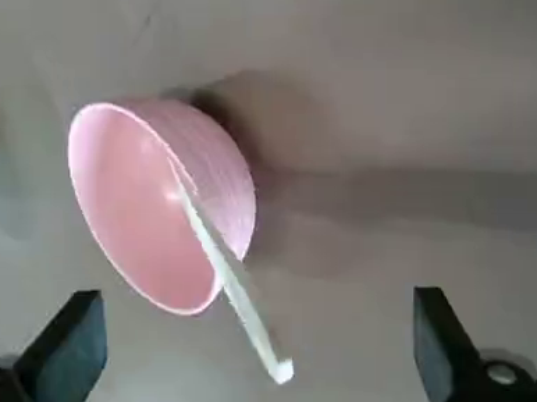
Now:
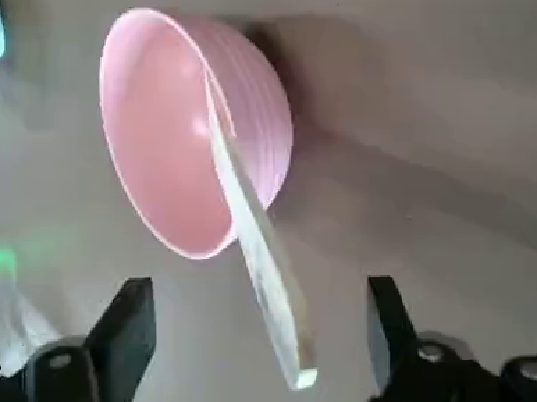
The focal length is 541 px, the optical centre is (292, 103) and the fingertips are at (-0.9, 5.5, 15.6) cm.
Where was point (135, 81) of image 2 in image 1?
[102, 169]
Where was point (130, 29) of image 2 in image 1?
[87, 125]
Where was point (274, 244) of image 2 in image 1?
[243, 276]
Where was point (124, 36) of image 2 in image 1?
[83, 132]
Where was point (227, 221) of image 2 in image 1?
[211, 273]
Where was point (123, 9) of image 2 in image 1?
[76, 108]
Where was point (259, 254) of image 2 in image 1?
[233, 289]
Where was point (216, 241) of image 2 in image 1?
[206, 294]
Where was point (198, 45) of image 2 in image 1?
[149, 124]
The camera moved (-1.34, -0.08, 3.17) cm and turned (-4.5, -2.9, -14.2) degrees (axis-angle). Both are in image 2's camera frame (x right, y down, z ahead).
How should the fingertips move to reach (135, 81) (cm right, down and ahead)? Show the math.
In image 1: (102, 169)
Lens distortion: small
With the camera's turn undone = (102, 169) rotated by (4.5, 2.9, 14.2) degrees = (128, 82)
Disparity in x = 128 - 135 = -7 px, too small to triangulate
Estimated depth ~ 29.0 cm
Right of the camera = (x - centre x) * depth / focal length = (135 - 292) * 29.0 / 541 = -8.4 cm
Down from the camera = (y - centre y) * depth / focal length = (81 - 103) * 29.0 / 541 = -1.2 cm
Offset = (right, down, depth) - fingertips = (-8.4, -1.2, 29.0) - (-0.9, 5.5, 15.6) = (-7.5, -6.7, 13.4) cm
Between the fingers? no
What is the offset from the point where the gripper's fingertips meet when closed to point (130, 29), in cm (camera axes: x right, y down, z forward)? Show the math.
In image 1: (87, 125)
Lens distortion: small
With the camera's turn undone = (87, 125) rotated by (4.5, 2.9, 14.2) degrees = (123, 36)
Disparity in x = 123 - 130 = -7 px, too small to triangulate
Estimated depth ~ 25.9 cm
Right of the camera = (x - centre x) * depth / focal length = (130 - 292) * 25.9 / 541 = -7.8 cm
Down from the camera = (y - centre y) * depth / focal length = (29 - 103) * 25.9 / 541 = -3.5 cm
Offset = (right, down, depth) - fingertips = (-7.8, -3.5, 25.9) - (-0.9, 5.5, 15.6) = (-6.9, -9.0, 10.3) cm
Between the fingers? no
